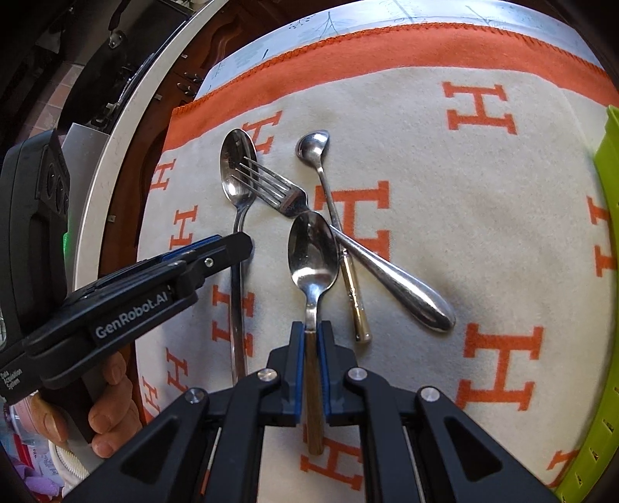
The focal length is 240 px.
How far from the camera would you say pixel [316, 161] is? 143 mm.
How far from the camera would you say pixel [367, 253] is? 120 mm.
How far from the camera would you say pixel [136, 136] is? 268 mm.
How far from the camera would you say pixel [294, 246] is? 132 mm.
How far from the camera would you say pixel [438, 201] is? 105 mm.
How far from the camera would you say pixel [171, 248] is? 220 mm.
